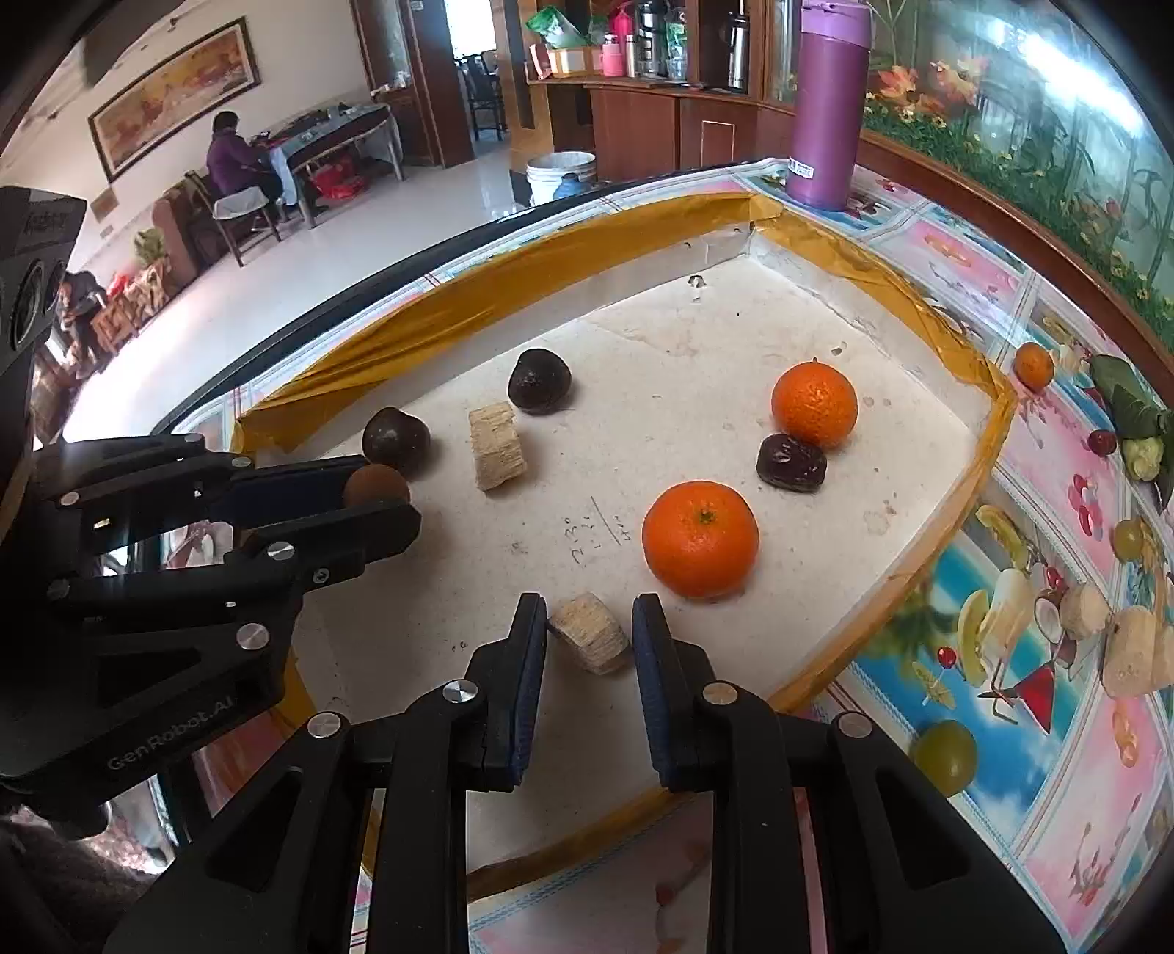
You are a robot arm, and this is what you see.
If this photo were flipped top to bottom, would the small orange at (698, 534) appear to the left or right of the tan cut chunk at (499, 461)?
Right

If a tool must reach the tan cut chunk from the side not facing the small orange at (698, 534), is that right or left, from the camera's view?
Left

